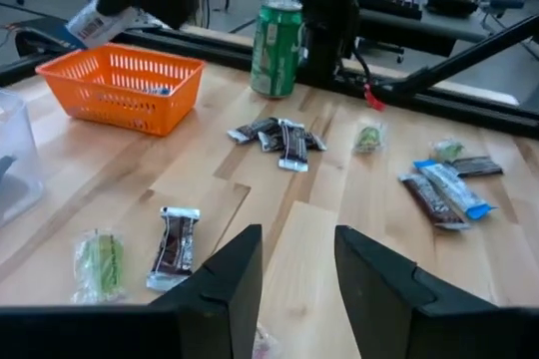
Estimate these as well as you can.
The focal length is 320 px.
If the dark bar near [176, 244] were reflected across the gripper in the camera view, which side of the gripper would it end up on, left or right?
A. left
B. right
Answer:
B
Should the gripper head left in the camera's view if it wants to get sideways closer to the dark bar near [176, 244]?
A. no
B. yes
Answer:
B
